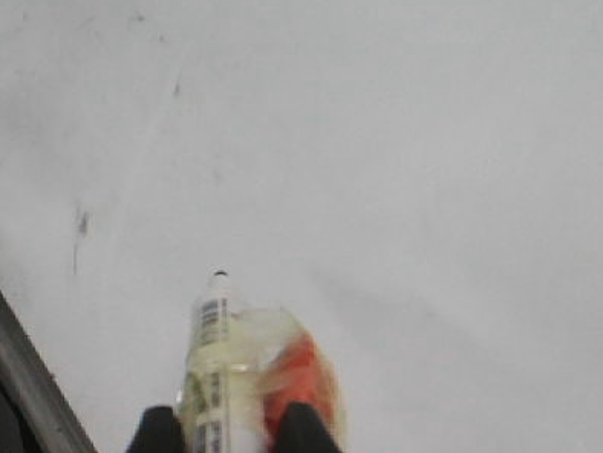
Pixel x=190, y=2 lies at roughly 34.8 centimetres from the camera.
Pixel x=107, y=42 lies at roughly 37.1 centimetres from the camera.
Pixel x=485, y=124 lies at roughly 25.4 centimetres from the camera.
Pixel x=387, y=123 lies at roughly 27.4 centimetres from the camera.
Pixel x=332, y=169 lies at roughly 28.0 centimetres from the camera.
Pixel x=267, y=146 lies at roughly 29.8 centimetres from the camera.
